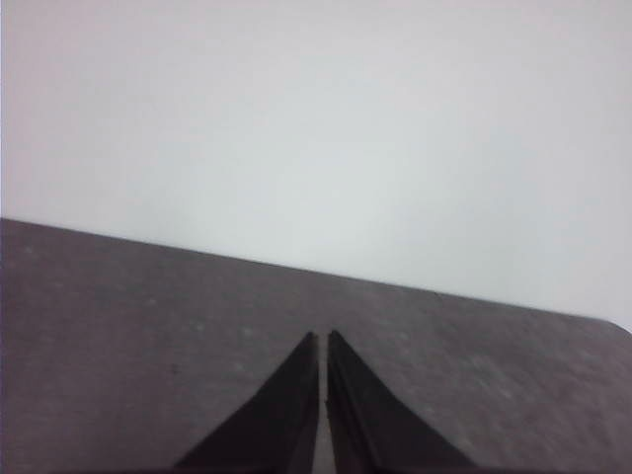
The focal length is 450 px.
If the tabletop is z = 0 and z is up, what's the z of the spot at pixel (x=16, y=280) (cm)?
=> About 0.0 centimeters.
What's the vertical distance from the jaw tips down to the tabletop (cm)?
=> About 32.4 centimeters.
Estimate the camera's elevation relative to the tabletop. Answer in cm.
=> About 39.9 centimeters.
